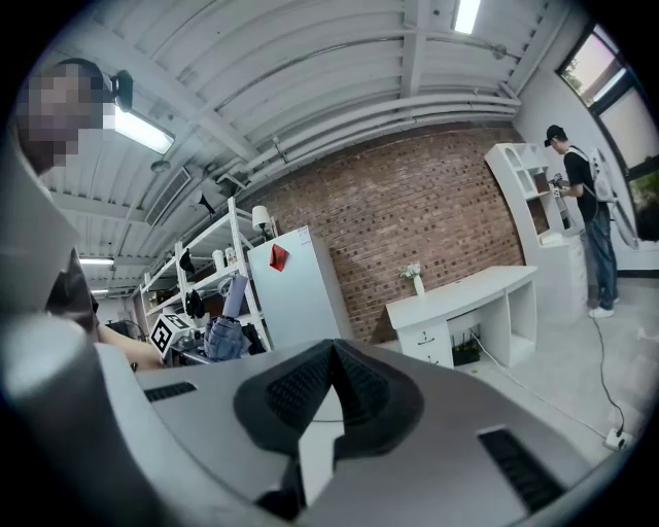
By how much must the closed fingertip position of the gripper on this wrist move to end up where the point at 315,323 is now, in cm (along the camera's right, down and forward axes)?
(-10.8, 34.0, 86.1)

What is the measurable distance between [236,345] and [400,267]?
1.454 m

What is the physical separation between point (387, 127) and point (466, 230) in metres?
1.384

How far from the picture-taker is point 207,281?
1168 mm

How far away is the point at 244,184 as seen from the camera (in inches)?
65.10

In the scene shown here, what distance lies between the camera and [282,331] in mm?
1016

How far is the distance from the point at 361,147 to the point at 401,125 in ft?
1.704

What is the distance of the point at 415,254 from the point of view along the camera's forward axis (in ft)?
4.639

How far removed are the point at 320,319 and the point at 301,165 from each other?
1.771 meters

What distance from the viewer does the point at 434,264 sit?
4.494 feet

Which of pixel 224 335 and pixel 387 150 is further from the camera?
pixel 387 150

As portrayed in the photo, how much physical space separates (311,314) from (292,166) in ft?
5.698

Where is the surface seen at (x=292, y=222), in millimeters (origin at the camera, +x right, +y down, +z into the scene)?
(-459, -463, 1708)

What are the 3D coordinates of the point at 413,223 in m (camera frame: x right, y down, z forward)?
(0.797, -0.394, 1.423)

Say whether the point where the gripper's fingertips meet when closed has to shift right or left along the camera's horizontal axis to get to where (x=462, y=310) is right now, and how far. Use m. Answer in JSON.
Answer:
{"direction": "right", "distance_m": 0.801}

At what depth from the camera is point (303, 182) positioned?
5.567 ft

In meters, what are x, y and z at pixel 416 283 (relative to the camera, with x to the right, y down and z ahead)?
(0.765, 0.186, 1.325)

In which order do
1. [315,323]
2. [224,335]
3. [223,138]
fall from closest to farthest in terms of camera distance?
[224,335] → [315,323] → [223,138]

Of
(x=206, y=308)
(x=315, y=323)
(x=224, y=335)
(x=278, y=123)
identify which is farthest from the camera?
(x=206, y=308)

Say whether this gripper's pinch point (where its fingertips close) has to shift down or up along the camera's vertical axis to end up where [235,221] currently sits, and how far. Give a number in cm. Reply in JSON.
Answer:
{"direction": "up", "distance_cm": 38.2}

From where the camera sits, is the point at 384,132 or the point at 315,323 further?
the point at 384,132

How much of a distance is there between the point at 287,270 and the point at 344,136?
4.943 feet

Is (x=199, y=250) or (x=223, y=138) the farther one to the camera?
(x=199, y=250)

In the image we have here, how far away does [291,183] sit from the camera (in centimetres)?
173.2

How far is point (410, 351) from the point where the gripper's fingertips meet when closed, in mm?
1085

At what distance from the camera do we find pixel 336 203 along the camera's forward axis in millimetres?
1599

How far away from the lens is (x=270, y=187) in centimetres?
180.7
